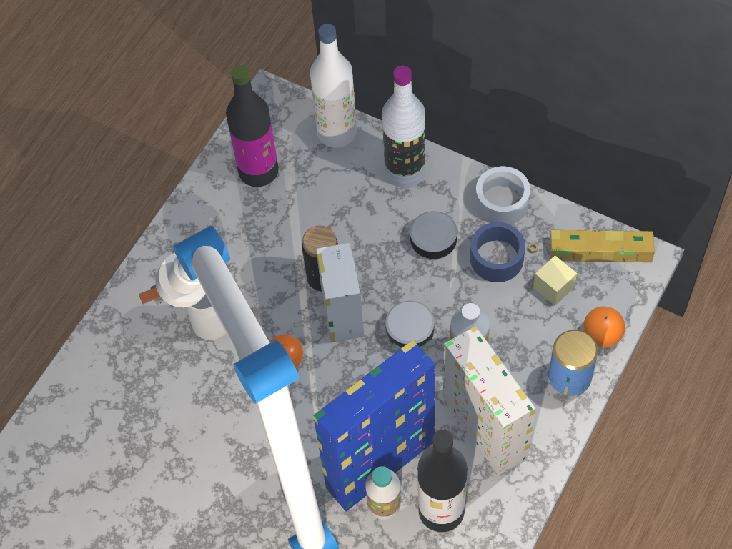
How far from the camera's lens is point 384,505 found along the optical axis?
2.276m

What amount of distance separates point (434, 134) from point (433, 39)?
32.3cm

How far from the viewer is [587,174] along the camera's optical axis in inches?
114.94

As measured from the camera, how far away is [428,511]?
2.256m

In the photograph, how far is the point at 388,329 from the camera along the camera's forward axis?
8.099 feet

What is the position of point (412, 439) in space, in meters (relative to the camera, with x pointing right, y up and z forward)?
(0.075, -0.267, 2.309)

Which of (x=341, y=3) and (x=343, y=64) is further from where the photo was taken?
(x=341, y=3)

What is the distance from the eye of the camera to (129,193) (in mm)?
3408

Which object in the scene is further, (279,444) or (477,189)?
(477,189)

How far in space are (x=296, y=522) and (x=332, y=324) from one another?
1.501 ft

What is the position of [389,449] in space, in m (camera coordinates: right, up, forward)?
(0.038, -0.278, 2.271)

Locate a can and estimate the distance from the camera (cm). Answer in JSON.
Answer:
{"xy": [572, 362], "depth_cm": 234.0}

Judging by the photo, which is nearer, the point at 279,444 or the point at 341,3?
the point at 279,444

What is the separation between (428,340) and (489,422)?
0.884 feet

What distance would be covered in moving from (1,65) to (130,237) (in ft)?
2.084

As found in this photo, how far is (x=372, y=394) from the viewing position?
2.113m

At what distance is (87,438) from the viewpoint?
242.7cm

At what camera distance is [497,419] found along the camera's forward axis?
2199mm
